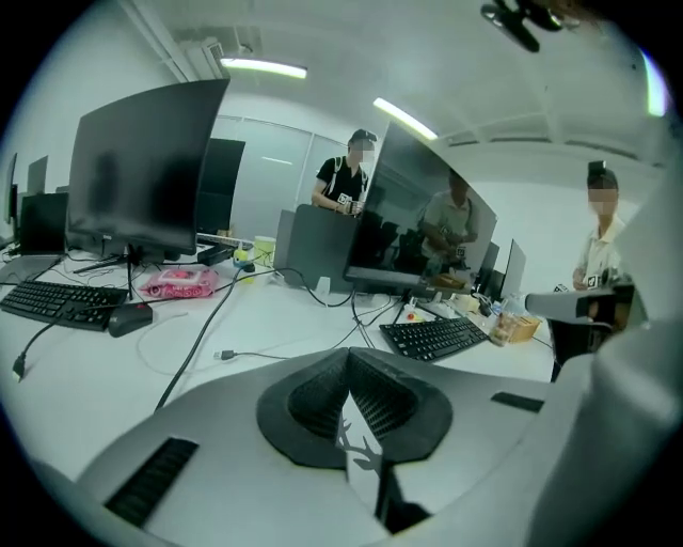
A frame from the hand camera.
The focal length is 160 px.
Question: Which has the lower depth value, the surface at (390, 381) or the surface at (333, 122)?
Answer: the surface at (390, 381)

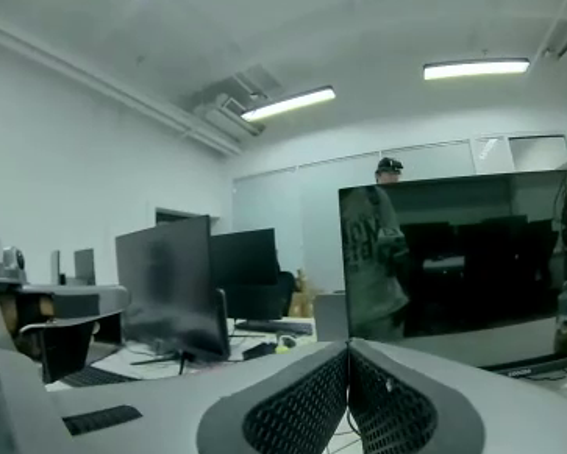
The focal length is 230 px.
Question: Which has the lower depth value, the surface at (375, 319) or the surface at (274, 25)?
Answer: the surface at (375, 319)

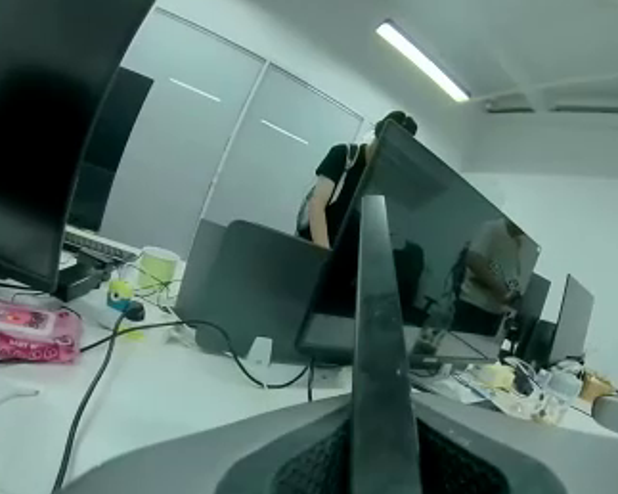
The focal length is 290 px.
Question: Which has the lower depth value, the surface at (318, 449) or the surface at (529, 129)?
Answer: the surface at (318, 449)

